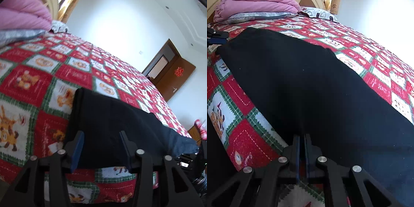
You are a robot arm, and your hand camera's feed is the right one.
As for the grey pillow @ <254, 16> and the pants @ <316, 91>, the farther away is the grey pillow.
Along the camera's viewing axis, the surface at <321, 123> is 12.8 cm out.
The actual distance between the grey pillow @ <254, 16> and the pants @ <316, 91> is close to 62.3 cm.
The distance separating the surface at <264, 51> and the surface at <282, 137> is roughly 15.0 cm.
